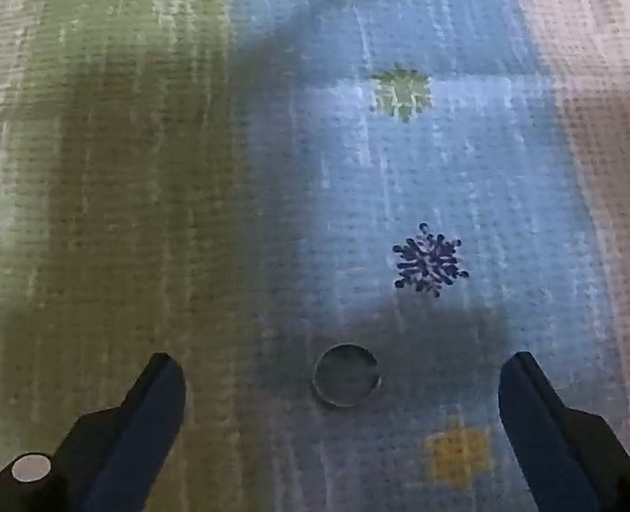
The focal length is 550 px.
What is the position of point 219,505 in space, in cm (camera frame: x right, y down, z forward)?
(-2.7, 6.8, 13.6)

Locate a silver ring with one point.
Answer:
[346, 375]

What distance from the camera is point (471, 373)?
0.499 feet

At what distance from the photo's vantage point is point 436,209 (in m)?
0.166

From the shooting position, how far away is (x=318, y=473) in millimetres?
141

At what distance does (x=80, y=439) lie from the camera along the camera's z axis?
0.270 feet

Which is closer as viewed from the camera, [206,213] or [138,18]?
[206,213]

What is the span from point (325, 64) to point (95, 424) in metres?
0.140

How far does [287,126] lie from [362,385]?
8.4 cm

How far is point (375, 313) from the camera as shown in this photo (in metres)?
0.156

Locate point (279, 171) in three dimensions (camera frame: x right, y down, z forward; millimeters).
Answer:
(-11, -26, 168)

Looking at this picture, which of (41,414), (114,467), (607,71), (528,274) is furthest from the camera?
(607,71)

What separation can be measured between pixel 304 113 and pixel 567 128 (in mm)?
94

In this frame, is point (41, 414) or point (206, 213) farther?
point (206, 213)

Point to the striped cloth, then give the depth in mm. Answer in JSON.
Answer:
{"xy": [175, 13], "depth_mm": 186}

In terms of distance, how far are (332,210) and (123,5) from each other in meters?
0.117

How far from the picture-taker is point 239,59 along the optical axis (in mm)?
181

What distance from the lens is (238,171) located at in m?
0.168

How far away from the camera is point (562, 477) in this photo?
0.266ft
